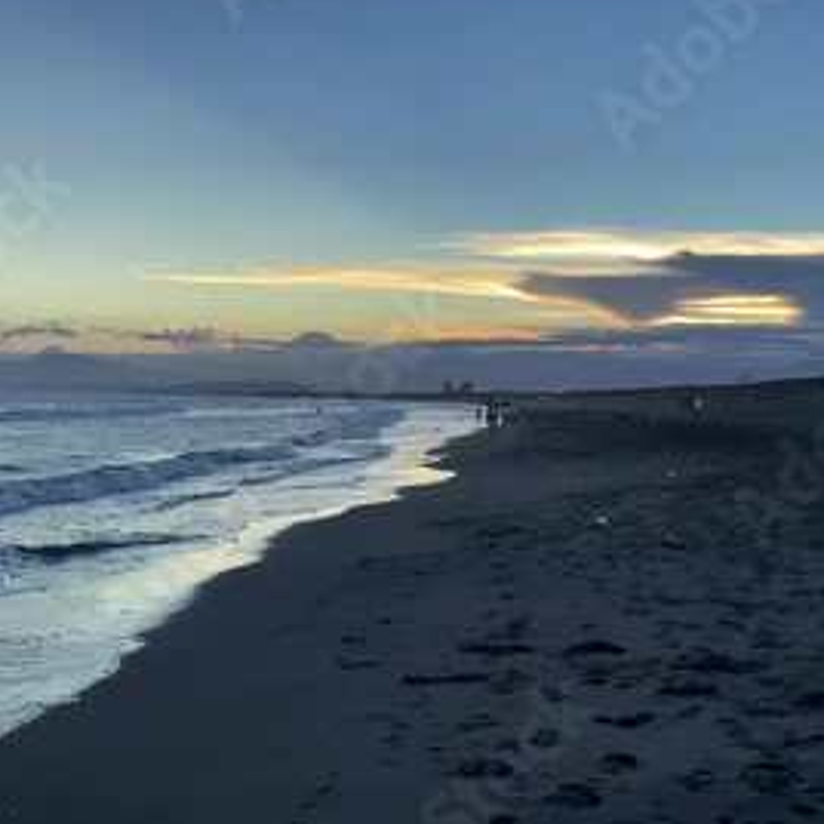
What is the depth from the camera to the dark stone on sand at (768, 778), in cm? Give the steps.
Edges: (739, 777), (796, 776)
Real size across the line of sight ≈ 34.1 cm
Apparent size = √((796 - 739)² + (777 - 776)²) = 57 px
Focal length ≈ 1070 px
Depth = focal length · real size / apparent size = 1070 · 34.1 / 57 = 640.1 cm
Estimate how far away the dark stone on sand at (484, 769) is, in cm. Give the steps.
Edges: (453, 771), (514, 770)
Real size across the line of sight ≈ 39.4 cm
Apparent size = √((514 - 453)² + (771 - 770)²) = 61 px
Depth = focal length · real size / apparent size = 1070 · 39.4 / 61 = 691.1 cm
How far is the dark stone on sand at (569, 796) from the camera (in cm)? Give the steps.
Edges: (543, 798), (602, 798)
Real size across the line of sight ≈ 35.1 cm
Apparent size = 602 - 543 = 59 px
Depth = focal length · real size / apparent size = 1070 · 35.1 / 59 = 636.6 cm
